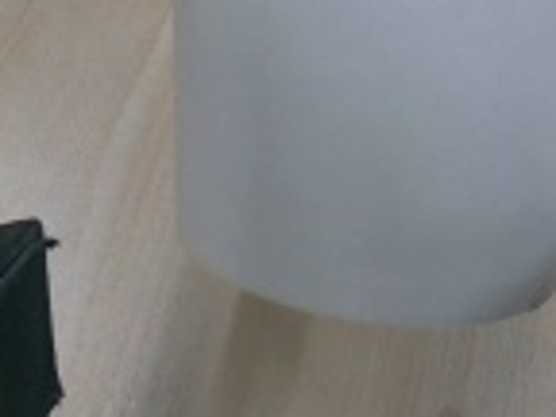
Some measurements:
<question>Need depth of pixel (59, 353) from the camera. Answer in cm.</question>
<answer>~15.1 cm</answer>
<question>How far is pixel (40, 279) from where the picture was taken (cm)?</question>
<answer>~9.0 cm</answer>
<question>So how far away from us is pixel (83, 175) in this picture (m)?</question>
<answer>~0.168 m</answer>
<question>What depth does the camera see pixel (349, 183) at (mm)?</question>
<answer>~96 mm</answer>
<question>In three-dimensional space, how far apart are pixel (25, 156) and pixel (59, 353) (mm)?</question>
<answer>~42 mm</answer>
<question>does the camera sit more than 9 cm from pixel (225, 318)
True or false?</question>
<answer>True</answer>
